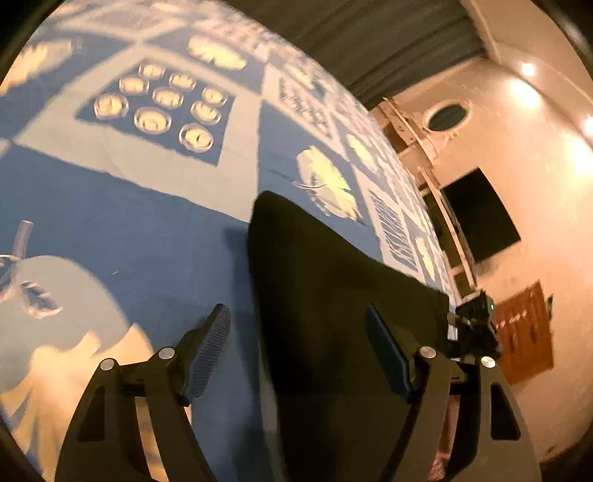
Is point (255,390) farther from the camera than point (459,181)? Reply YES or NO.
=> NO.
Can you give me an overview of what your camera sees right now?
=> The view is tilted and looks across a surface covered in blue patterned fabric, with a dark piece of cloth lying on it near two black gripper fingers. Beyond it is a room with pale walls, a dark screen, a reddish-brown piece of furniture and some bright lights. A dark, pleated curtain hangs near the top.
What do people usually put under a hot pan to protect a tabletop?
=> A trivet or heatproof mat
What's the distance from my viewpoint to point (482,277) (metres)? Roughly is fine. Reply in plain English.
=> Point (482,277) sits about 1.5 metres away.
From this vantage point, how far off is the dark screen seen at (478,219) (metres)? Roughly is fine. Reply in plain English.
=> Roughly 1.5 metres from the viewpoint.
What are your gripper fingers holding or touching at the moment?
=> They don't appear to be holding anything, though one finger is over or against the dark cloth.
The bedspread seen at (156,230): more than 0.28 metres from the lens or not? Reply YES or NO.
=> NO.
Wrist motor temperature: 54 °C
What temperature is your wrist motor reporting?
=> My wrist motor is reporting 54 °C.
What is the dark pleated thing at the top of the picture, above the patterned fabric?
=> A curtain
